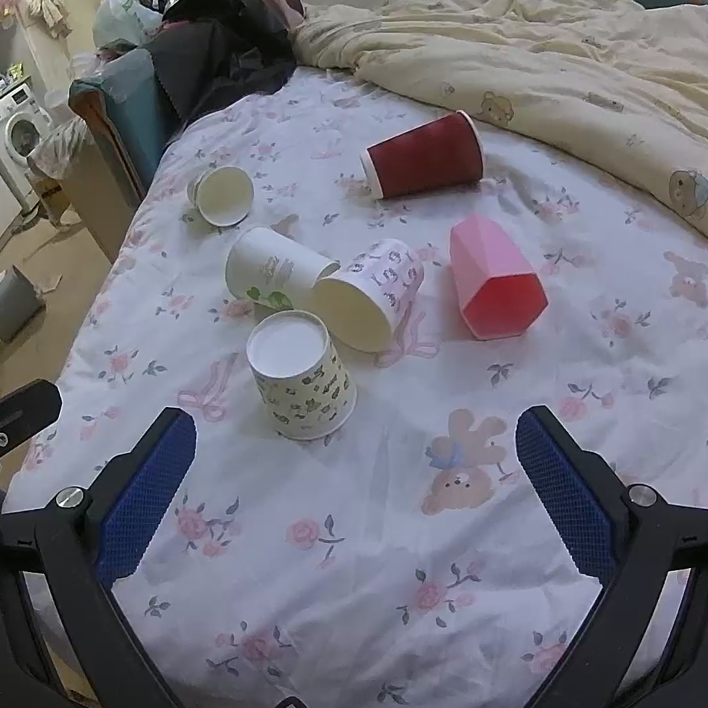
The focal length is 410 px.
Horizontally speaking, is the pink-print cup near x=369, y=294 between the pink faceted cup near x=495, y=280 and the right edge of the image?
No
If an outpainting tool extended the scene outward past the leaf-patterned cup near x=302, y=380, away from the dark red cup near x=425, y=164, which border would grow, left or right?
Left
Should a person facing the camera turn right to look at the grey bin near x=9, y=304?
Yes
If you're looking at the pink faceted cup near x=495, y=280 in the image and want to look at the pink-print cup near x=369, y=294 next, which way do you shift your gaze, left or right?
Left
To reach the leaf-patterned cup near x=302, y=380 starting at the dark red cup near x=425, y=164, which would be the wrong way to move in the image, right or left?
Right
